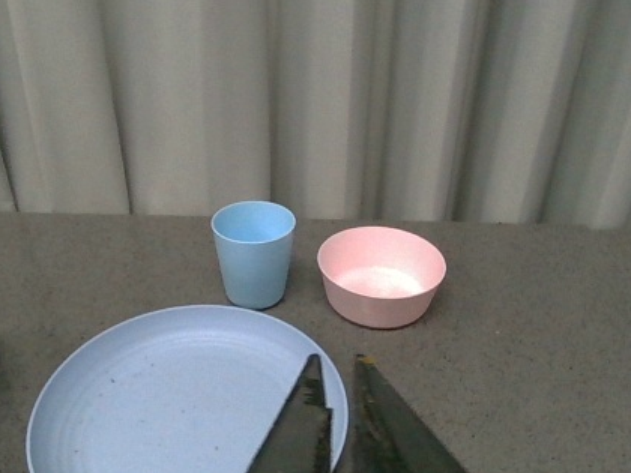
Compute the depth of the spot at (x=202, y=427) in camera coordinates. Answer: Approximately 43.6 centimeters.
The spot at (x=380, y=413) from the spot at (x=612, y=248), distance? Answer: Approximately 69.2 centimeters.
Quick one: depth of the spot at (x=612, y=248)? Answer: Approximately 69.6 centimeters.
depth from camera for the spot at (x=328, y=346) Answer: Approximately 53.0 centimeters.
Give the 3D distance separating the spot at (x=134, y=11) and the spot at (x=202, y=427). Answer: Approximately 42.8 centimeters.
Quick one: depth of the spot at (x=134, y=11)? Answer: Approximately 61.0 centimeters.
Pick the farther one: the spot at (x=380, y=413) or the spot at (x=257, y=278). Answer: The spot at (x=257, y=278).
